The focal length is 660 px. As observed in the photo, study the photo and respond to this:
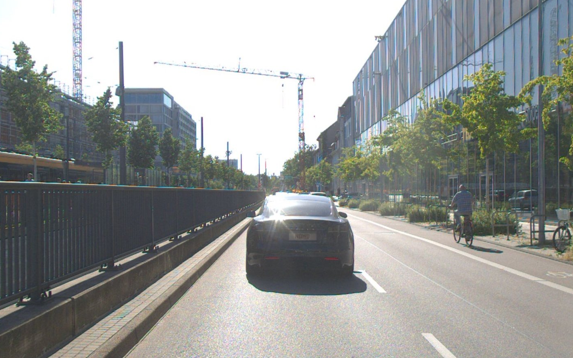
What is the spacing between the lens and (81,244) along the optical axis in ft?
22.9

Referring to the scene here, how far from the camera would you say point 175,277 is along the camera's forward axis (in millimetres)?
10116

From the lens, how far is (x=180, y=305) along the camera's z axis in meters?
8.50

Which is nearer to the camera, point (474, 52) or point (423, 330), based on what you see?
point (423, 330)

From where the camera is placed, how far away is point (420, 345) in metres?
6.43

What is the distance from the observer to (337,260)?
1088 centimetres

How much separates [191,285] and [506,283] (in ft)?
17.4

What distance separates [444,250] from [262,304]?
31.8 ft

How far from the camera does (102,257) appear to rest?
7.81m

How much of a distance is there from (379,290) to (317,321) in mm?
2868

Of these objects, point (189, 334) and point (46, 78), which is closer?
point (189, 334)

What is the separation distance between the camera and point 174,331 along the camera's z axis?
273 inches

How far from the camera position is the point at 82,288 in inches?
255

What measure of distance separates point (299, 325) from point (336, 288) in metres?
3.18

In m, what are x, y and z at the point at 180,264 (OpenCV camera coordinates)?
(-1.87, 1.45, 11.72)

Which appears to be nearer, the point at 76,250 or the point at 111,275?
the point at 76,250

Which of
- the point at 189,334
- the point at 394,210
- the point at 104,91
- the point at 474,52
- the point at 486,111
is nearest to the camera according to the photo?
the point at 189,334

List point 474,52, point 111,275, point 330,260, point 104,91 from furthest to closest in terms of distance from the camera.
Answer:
point 474,52 → point 104,91 → point 330,260 → point 111,275

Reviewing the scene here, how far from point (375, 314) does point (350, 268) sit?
3570 mm

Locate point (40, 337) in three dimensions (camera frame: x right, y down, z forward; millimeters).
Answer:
(-1946, 1199, 5249)

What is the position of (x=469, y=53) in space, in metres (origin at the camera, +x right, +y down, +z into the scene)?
(10.93, -7.17, 39.21)

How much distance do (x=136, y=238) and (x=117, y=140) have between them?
85.1ft

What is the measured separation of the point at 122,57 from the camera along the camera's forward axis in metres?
39.7
